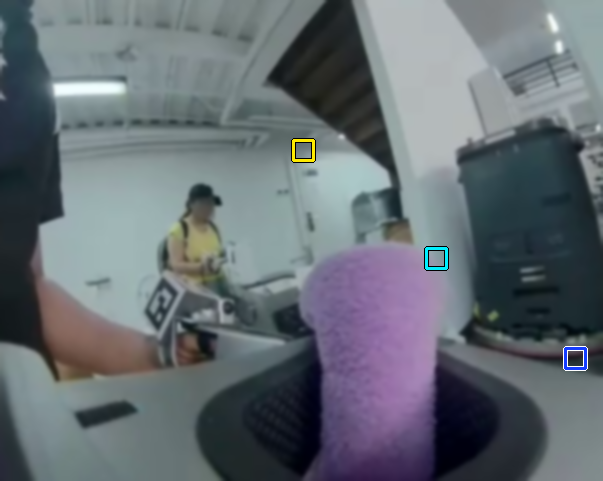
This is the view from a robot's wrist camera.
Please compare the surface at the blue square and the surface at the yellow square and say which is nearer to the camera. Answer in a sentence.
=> Weighing the surface at the blue square against the surface at the yellow square for camera distance, the nearer is the surface at the blue square.
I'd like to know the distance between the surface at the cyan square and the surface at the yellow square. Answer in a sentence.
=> From the surface at the cyan square to the surface at the yellow square it is 333.1 centimetres.
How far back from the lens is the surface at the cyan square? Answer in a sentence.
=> The estimated depth of the surface at the cyan square from the camera is 100.5 centimetres.
